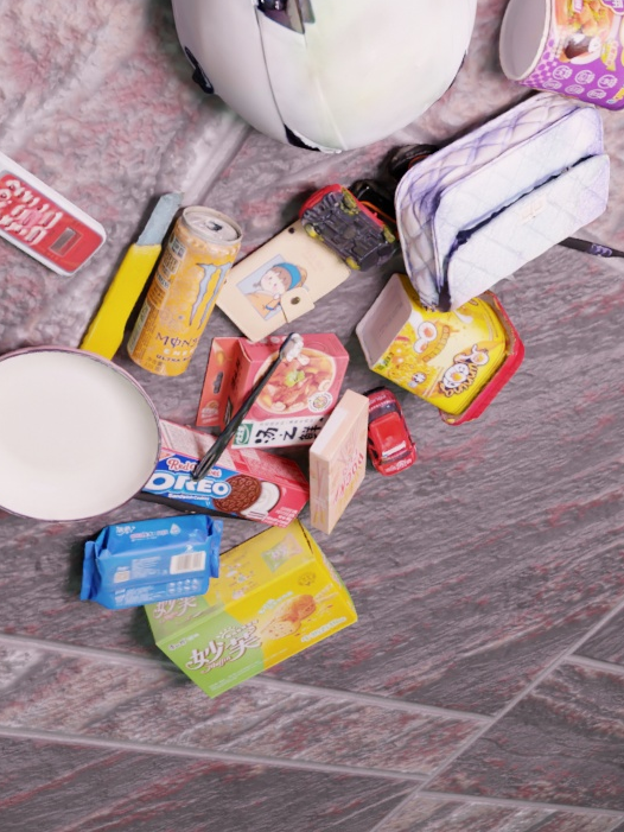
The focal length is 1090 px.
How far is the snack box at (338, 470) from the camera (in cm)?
112.3
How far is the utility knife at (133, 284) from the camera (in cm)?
94.9
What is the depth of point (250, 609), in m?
1.237
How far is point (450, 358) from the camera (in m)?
0.993
